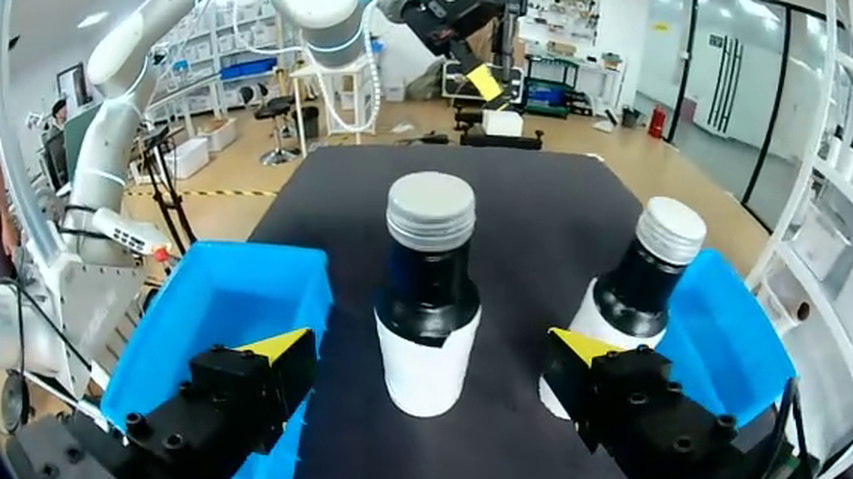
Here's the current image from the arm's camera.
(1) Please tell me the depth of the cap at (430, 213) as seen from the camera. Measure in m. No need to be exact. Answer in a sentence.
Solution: The camera sees the cap at (430, 213) at a depth of 0.13 meters.
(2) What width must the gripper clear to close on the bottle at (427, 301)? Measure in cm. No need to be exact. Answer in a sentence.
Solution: A gripper closing on the bottle at (427, 301) needs an opening of about 5 centimeters.
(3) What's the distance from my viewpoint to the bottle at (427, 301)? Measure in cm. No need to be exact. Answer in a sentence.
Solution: From the viewpoint of this photo, the bottle at (427, 301) is 15 centimeters away.
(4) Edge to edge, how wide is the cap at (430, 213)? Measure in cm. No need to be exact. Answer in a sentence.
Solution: The span of the cap at (430, 213) from edge to edge is 4 centimeters.
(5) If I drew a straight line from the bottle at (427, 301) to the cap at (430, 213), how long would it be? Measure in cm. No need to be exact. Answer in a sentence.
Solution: Measured point to point, the bottle at (427, 301) and the cap at (430, 213) are 5 centimeters apart.
